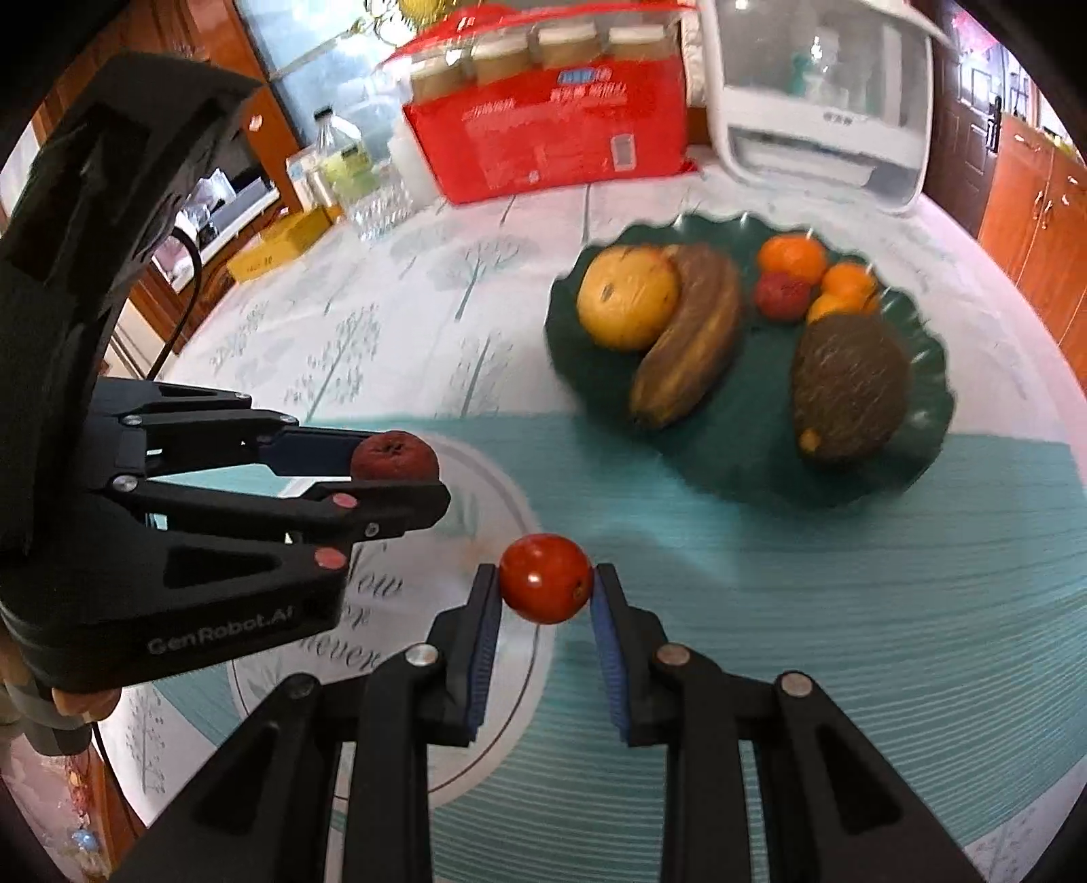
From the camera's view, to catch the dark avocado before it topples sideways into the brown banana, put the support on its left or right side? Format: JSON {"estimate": "left"}
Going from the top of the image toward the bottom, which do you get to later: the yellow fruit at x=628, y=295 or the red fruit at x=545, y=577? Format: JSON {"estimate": "the red fruit"}
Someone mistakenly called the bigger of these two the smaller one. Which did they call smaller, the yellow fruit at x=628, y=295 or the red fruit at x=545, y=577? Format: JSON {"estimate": "the yellow fruit"}
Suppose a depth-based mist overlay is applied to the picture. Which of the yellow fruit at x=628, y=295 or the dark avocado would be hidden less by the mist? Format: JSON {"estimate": "the dark avocado"}
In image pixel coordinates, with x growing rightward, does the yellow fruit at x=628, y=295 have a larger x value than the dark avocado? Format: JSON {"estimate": "no"}
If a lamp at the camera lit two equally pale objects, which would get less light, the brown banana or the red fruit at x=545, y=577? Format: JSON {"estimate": "the brown banana"}
